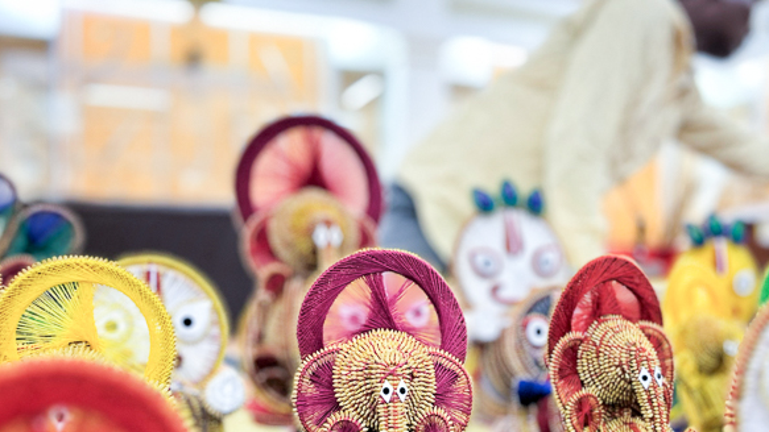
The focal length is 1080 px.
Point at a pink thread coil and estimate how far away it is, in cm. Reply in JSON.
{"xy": [381, 299], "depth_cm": 41.5}
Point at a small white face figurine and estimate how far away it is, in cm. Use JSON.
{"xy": [504, 260], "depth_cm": 64.5}
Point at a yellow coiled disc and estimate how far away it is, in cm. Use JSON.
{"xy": [82, 319], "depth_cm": 40.0}
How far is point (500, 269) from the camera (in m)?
0.64
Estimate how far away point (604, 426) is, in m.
0.44
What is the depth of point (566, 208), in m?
0.69
